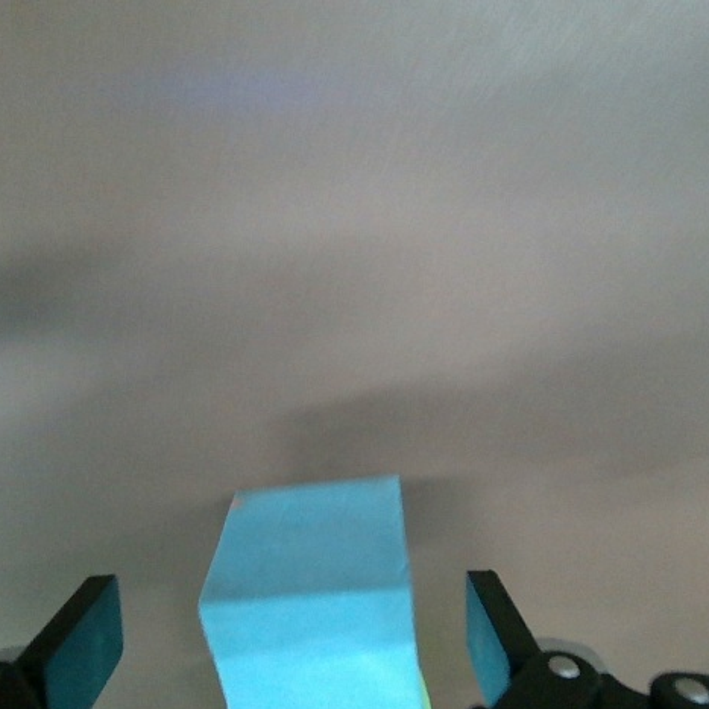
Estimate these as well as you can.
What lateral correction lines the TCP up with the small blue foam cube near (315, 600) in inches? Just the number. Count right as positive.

0.2

